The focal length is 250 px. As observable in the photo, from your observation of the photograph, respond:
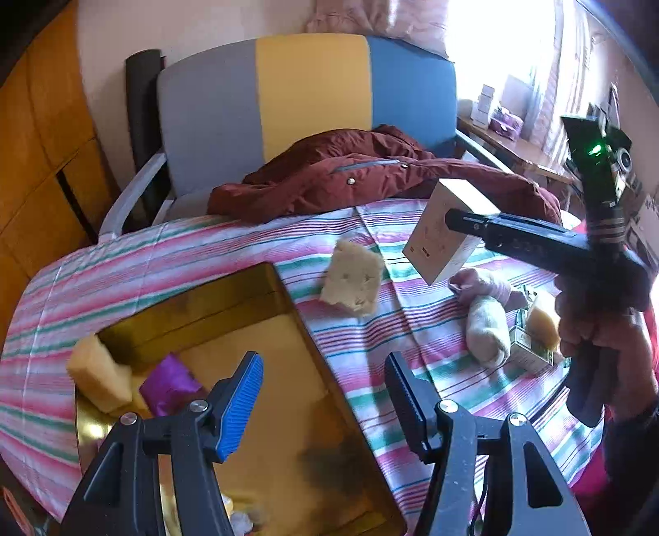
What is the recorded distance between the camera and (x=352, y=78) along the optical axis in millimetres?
623

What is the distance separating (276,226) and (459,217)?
259mm

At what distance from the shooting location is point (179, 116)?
0.615 meters

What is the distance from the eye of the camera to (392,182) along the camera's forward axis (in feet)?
1.253

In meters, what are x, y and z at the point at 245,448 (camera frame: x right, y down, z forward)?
(-0.072, 0.147, 0.191)

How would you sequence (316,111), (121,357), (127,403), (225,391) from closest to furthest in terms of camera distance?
(225,391) → (127,403) → (121,357) → (316,111)

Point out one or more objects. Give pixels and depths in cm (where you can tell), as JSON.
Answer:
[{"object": "gold tray", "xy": [305, 321]}, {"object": "rolled socks", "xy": [487, 325], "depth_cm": 21.9}, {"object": "loose sponge", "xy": [352, 283], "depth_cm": 25.6}]

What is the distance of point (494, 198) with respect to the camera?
40.9 cm

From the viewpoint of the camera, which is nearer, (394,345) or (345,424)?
(345,424)

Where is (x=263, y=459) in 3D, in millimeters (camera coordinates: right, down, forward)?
(-54, 154, 185)

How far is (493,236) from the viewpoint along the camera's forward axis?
129 mm

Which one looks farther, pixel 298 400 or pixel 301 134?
pixel 301 134

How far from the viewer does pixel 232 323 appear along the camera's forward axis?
0.269 m

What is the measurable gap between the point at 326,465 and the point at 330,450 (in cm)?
1.5

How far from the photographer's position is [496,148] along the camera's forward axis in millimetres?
759

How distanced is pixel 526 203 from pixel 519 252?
0.397m

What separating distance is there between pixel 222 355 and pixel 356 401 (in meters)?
0.145

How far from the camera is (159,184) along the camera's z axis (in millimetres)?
789
